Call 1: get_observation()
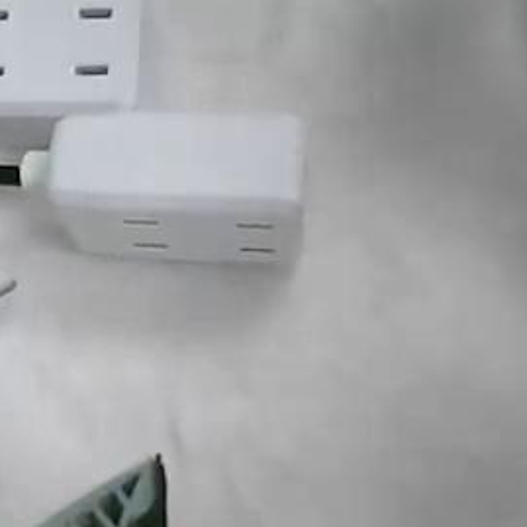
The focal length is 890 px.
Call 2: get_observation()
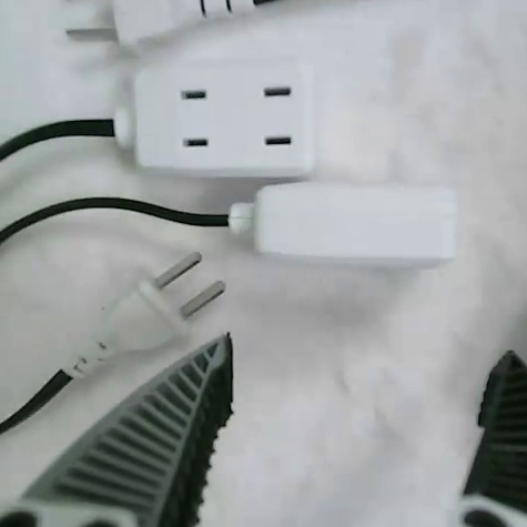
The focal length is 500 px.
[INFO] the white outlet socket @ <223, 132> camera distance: 12.3 cm
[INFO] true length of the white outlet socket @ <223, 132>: 4.4 cm
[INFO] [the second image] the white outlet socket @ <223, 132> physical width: 2.7 cm
